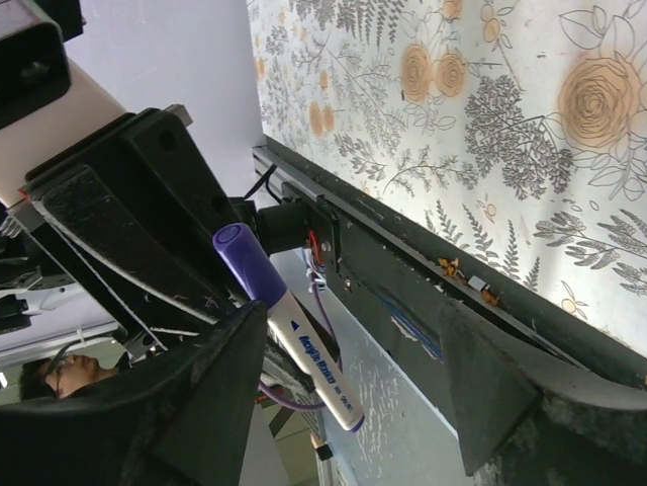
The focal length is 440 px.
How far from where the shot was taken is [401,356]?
0.42 metres

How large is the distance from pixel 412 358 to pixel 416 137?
203 mm

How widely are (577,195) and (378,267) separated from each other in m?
0.25

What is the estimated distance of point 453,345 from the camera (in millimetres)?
115

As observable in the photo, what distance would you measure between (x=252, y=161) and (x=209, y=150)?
0.08 m

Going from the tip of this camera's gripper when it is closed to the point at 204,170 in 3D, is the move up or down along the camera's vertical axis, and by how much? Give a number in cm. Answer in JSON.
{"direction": "up", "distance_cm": 5.0}

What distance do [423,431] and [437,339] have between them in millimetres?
121

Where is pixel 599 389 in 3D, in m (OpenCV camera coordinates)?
(0.042, 0.022, 0.062)

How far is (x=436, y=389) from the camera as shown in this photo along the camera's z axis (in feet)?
1.22

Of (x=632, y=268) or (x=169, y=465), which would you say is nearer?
(x=169, y=465)

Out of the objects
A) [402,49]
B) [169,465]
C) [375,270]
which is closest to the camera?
[169,465]

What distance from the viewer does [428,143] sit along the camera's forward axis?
0.31 metres

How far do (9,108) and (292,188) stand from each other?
0.48 meters

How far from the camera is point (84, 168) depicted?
16.2 cm

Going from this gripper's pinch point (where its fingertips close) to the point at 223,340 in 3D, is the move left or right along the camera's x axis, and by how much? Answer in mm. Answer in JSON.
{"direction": "left", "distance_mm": 32}

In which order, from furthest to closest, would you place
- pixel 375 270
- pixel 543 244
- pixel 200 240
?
1. pixel 375 270
2. pixel 543 244
3. pixel 200 240

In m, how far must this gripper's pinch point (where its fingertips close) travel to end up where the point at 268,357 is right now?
0.05

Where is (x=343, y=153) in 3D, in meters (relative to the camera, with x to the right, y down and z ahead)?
(0.021, -0.093, 0.458)

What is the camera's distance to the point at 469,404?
0.10 m

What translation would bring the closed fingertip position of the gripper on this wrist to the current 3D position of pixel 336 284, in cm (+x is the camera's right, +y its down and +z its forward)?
(0.7, 3.2, 40.7)

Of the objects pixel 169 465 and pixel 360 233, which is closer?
pixel 169 465

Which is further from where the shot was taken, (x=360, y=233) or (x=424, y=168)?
(x=360, y=233)

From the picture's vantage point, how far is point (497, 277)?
0.30 m

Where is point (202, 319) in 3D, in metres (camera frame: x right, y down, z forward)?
(-0.047, 0.030, 0.176)

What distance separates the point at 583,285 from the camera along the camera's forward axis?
0.21 m

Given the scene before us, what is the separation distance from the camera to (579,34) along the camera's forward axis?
0.19 m

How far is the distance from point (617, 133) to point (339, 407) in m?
0.17
